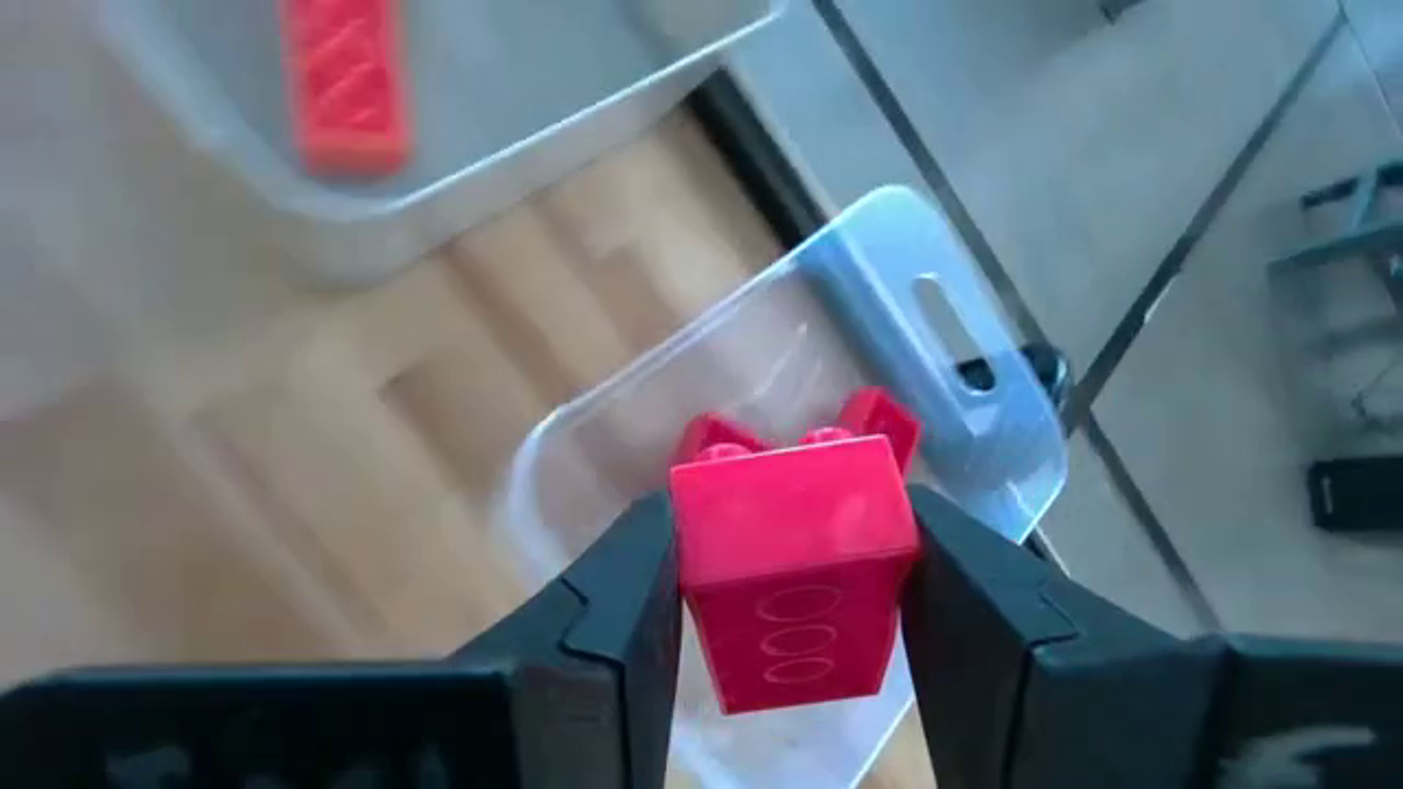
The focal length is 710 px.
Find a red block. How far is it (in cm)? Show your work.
Location: (343, 66)
Opposite edges: (290, 91), (403, 80)
Apparent span = sqrt((403 - 290)^2 + (91 - 80)^2) = 114 px
True span: about 3.5 cm
Distance = focal length * true span / apparent span = 710 * 3.5 / 114 = 21.8 cm
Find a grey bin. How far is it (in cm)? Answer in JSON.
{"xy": [549, 77], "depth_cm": 29.1}
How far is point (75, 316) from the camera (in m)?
0.199
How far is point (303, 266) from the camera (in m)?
0.232
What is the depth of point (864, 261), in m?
0.303
